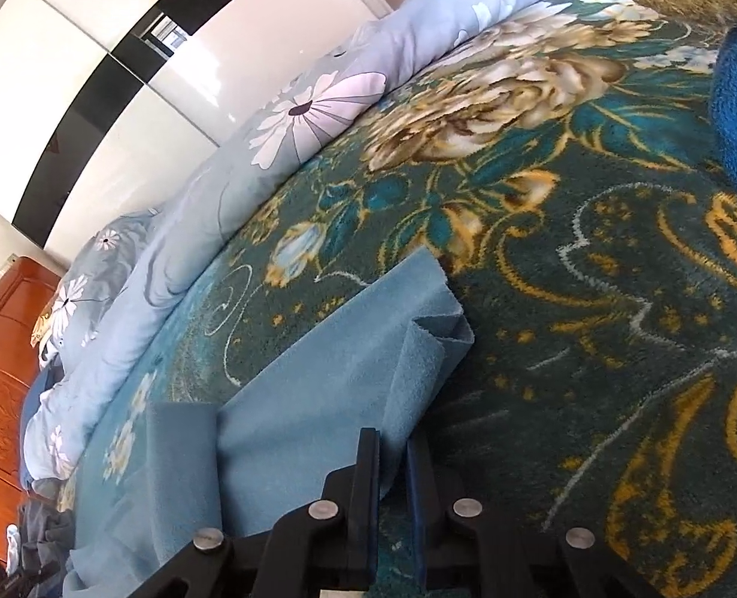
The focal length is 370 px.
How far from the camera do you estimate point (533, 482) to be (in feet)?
0.294

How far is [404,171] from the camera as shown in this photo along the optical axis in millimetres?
256

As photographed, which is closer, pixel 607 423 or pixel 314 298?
pixel 607 423

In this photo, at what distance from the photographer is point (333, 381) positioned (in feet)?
0.539

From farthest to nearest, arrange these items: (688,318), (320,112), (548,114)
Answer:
1. (320,112)
2. (548,114)
3. (688,318)

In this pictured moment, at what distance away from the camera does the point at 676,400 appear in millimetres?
73

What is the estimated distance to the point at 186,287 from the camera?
0.487 m

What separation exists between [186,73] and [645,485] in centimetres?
188.7

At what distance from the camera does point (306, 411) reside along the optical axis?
6.49 inches

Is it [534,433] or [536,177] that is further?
[536,177]

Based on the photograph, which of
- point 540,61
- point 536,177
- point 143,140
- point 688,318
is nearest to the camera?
point 688,318

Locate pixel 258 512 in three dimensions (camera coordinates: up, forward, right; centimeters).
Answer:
(-10.1, 15.0, -5.5)

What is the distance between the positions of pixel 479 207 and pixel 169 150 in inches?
70.03

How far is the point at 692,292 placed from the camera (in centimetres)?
8.4

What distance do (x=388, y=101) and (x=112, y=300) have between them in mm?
1065

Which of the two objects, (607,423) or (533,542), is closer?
(533,542)

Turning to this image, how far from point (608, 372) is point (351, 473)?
0.269ft

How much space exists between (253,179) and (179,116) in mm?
1427

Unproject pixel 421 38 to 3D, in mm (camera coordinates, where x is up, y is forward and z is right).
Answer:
(329, 371, 59)

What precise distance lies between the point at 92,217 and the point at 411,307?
202.9 centimetres

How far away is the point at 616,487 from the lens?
7.3 centimetres

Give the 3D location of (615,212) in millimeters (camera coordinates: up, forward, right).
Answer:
(38, 121, 98)

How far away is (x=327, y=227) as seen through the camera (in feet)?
0.927
